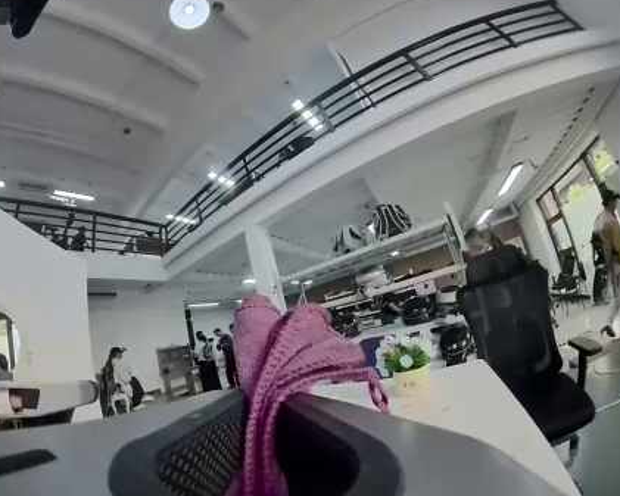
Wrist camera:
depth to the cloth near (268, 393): 0.08 m
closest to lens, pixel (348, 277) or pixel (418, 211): pixel (418, 211)
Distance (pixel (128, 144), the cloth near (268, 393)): 6.11 m
